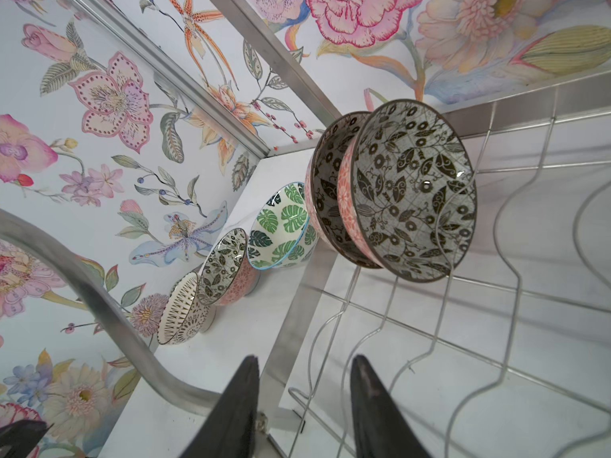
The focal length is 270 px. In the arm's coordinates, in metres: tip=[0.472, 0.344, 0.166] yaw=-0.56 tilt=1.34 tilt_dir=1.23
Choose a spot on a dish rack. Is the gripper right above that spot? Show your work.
Dish rack: at (531, 357)
Going straight down, the gripper lands at: (457, 435)
Error right in the image ≈ 0.059 m
Error up in the image ≈ 0.031 m
Image right, in the arm's axes = (cos(yaw), sin(yaw)) = (cos(-0.56), sin(-0.56)) = (0.847, -0.531)
Image up, in the arm's axes = (-sin(yaw), cos(yaw)) = (0.531, 0.847)
Move = error right × image right + error up × image up = 0.059 × (0.847, -0.531) + 0.031 × (0.531, 0.847) = (0.066, -0.005) m
Target = tip + move = (0.472, 0.344) + (0.066, -0.005) = (0.538, 0.339) m
Distance to move = √(0.066² + (-0.005)²) = 0.066 m
Lined up (within 0.02 m)? 0.066 ≥ 0.02, so no
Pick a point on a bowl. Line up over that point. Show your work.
Bowl: at (283, 234)
Going straight down, the gripper lands at: (457, 435)
Error right in the image ≈ -0.158 m
Error up in the image ≈ 0.242 m
Image right, in the arm's axes = (cos(yaw), sin(yaw)) = (cos(-0.56), sin(-0.56)) = (0.847, -0.531)
Image up, in the arm's axes = (-sin(yaw), cos(yaw)) = (0.531, 0.847)
Move = error right × image right + error up × image up = -0.158 × (0.847, -0.531) + 0.242 × (0.531, 0.847) = (-0.005, 0.289) m
Target = tip + move = (0.472, 0.344) + (-0.005, 0.289) = (0.467, 0.633) m
Distance to move = √((-0.005)² + 0.289²) = 0.289 m
Already lined up (within 0.02 m)? 0.289 ≥ 0.02, so no
